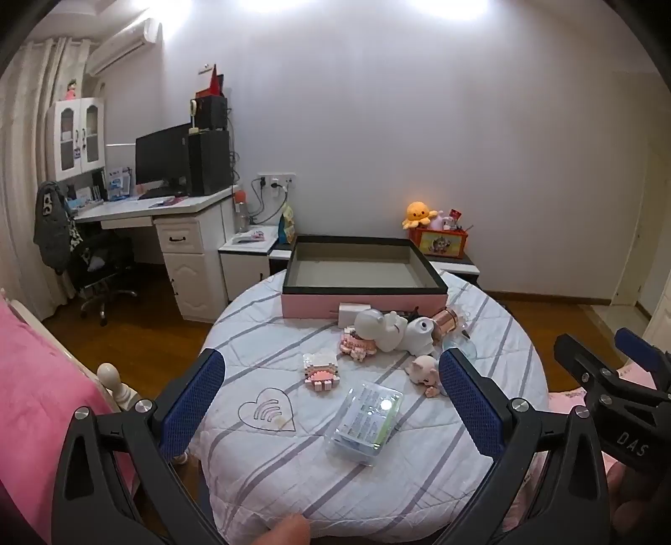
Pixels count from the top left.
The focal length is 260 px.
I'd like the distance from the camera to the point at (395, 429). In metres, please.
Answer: 0.24 meters
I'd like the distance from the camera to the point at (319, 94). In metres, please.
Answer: 1.25 meters
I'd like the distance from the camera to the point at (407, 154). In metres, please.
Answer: 1.37 meters
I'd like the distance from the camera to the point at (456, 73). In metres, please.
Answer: 1.07 meters
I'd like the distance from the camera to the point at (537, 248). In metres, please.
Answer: 1.51 meters
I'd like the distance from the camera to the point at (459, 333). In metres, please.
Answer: 0.39 meters
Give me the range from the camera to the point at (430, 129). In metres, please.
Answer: 1.28 meters
